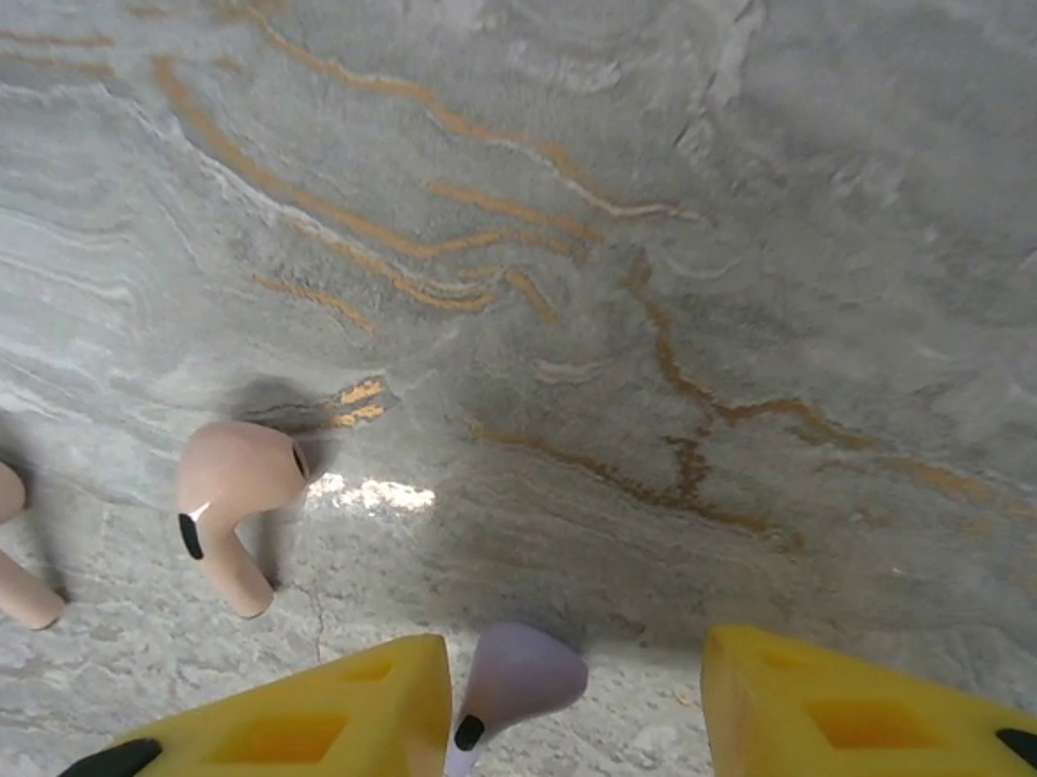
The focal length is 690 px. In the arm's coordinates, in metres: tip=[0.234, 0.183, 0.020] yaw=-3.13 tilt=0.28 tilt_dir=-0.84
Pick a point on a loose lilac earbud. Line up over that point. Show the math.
Loose lilac earbud: at (511, 673)
Where the gripper would land: (579, 649)
Gap right in the picture ≈ -0.008 m
Gap up in the picture ≈ -0.001 m
Picture right, in the arm's axes = (cos(yaw), sin(yaw)) = (cos(-3.13), sin(-3.13)) = (-1.000, -0.012)
Picture up, in the arm's axes = (-sin(yaw), cos(yaw)) = (0.012, -1.000)
Move = gap right · picture right + gap up · picture up = -0.008 · (-1.000, -0.012) + (-0.001) · (0.012, -1.000) = (0.008, 0.001) m
Target = tip + move = (0.234, 0.183) + (0.008, 0.001) = (0.242, 0.184) m
Length of the move = √(0.008² + 0.001²) = 0.008 m
Lined up already (within 0.02 m)? 0.008 < 0.02, so yes
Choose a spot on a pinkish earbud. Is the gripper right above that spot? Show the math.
Pinkish earbud: at (234, 493)
Where the gripper would land: (579, 649)
Gap right in the picture ≈ -0.046 m
Gap up in the picture ≈ 0.024 m
Picture right, in the arm's axes = (cos(yaw), sin(yaw)) = (cos(-3.13), sin(-3.13)) = (-1.000, -0.012)
Picture up, in the arm's axes = (-sin(yaw), cos(yaw)) = (0.012, -1.000)
Move = gap right · picture right + gap up · picture up = -0.046 · (-1.000, -0.012) + 0.024 · (0.012, -1.000) = (0.046, -0.023) m
Target = tip + move = (0.234, 0.183) + (0.046, -0.023) = (0.280, 0.160) m
Length of the move = √(0.046² + (-0.023)²) = 0.051 m
Lined up (within 0.02 m)? 0.051 ≥ 0.02, so no
